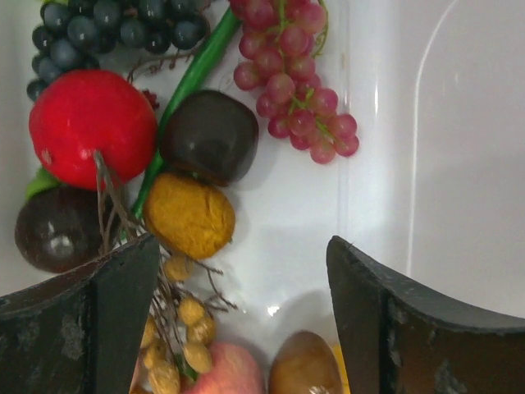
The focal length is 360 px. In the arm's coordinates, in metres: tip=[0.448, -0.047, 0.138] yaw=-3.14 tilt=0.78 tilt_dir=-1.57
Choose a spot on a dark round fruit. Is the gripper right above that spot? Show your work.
Dark round fruit: pixel (57, 225)
Going straight down, the gripper lands at: (248, 205)
Gap right in the image ≈ -0.118 m
Gap up in the image ≈ -0.008 m
Image right, in the arm's axes = (cos(yaw), sin(yaw)) = (cos(-3.14), sin(-3.14)) = (-1.000, -0.002)
Image up, in the arm's axes = (-sin(yaw), cos(yaw)) = (0.002, -1.000)
Move = gap right × image right + gap up × image up = -0.118 × (-1.000, -0.002) + (-0.008) × (0.002, -1.000) = (0.118, 0.008) m
Target = tip + move = (0.448, -0.047) + (0.118, 0.008) = (0.566, -0.039) m
Distance to move = √(0.118² + 0.008²) = 0.118 m
Lined up (within 0.02 m)? 0.118 ≥ 0.02, so no
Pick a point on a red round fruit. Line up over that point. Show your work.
Red round fruit: pixel (91, 114)
Going straight down, the gripper lands at: (248, 205)
Gap right in the image ≈ -0.089 m
Gap up in the image ≈ 0.059 m
Image right, in the arm's axes = (cos(yaw), sin(yaw)) = (cos(-3.14), sin(-3.14)) = (-1.000, -0.002)
Image up, in the arm's axes = (-sin(yaw), cos(yaw)) = (0.002, -1.000)
Move = gap right × image right + gap up × image up = -0.089 × (-1.000, -0.002) + 0.059 × (0.002, -1.000) = (0.089, -0.059) m
Target = tip + move = (0.448, -0.047) + (0.089, -0.059) = (0.537, -0.106) m
Distance to move = √(0.089² + (-0.059)²) = 0.107 m
Lined up to begin with (within 0.02 m)? 0.107 ≥ 0.02, so no
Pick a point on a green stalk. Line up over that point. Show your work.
Green stalk: pixel (212, 52)
Going straight down, the gripper lands at: (248, 205)
Gap right in the image ≈ -0.027 m
Gap up in the image ≈ 0.108 m
Image right, in the arm's axes = (cos(yaw), sin(yaw)) = (cos(-3.14), sin(-3.14)) = (-1.000, -0.002)
Image up, in the arm's axes = (-sin(yaw), cos(yaw)) = (0.002, -1.000)
Move = gap right × image right + gap up × image up = -0.027 × (-1.000, -0.002) + 0.108 × (0.002, -1.000) = (0.027, -0.108) m
Target = tip + move = (0.448, -0.047) + (0.027, -0.108) = (0.475, -0.155) m
Distance to move = √(0.027² + (-0.108)²) = 0.111 m
Lined up to begin with (within 0.02 m)? 0.111 ≥ 0.02, so no
